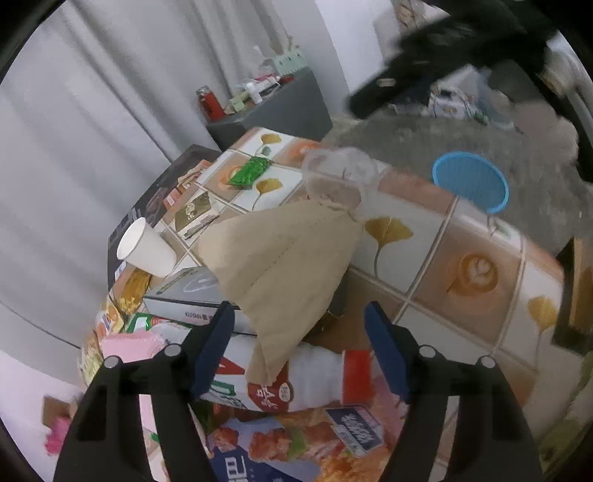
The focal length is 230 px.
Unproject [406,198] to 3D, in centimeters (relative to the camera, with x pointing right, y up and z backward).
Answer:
(12.5, 6.0, -23.4)

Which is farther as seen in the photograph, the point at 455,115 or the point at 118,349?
the point at 455,115

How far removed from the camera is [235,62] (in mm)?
903

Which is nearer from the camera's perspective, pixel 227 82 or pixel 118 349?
pixel 118 349

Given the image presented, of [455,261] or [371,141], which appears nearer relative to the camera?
[455,261]

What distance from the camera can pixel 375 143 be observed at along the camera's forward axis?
1029mm

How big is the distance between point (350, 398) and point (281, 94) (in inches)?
43.23

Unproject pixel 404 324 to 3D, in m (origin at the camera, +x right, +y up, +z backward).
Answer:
(0.091, -0.062, -0.170)

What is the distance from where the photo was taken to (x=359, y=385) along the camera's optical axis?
0.398 feet

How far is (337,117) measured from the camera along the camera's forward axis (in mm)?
1263

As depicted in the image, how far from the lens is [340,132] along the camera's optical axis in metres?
1.182

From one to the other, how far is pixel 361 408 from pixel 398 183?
0.790 ft

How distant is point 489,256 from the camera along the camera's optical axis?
0.533ft

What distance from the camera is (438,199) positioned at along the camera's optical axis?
8.60 inches

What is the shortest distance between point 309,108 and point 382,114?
0.497m

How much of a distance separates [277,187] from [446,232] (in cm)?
23.6

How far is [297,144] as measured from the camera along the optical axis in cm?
37.5
